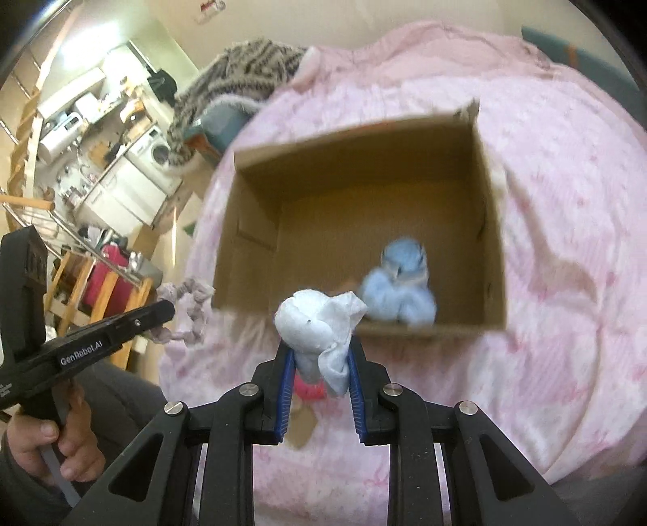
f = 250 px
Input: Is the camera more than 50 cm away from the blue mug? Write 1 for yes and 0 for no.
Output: This image doesn't seem to have a blue mug in it.
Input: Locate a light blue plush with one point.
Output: 398,289
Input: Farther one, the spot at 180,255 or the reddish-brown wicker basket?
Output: No reddish-brown wicker basket in view, so I can't say.
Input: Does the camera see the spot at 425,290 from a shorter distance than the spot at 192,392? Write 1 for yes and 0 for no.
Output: 1
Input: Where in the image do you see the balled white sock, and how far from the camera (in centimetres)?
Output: 313,320, 10.5 cm
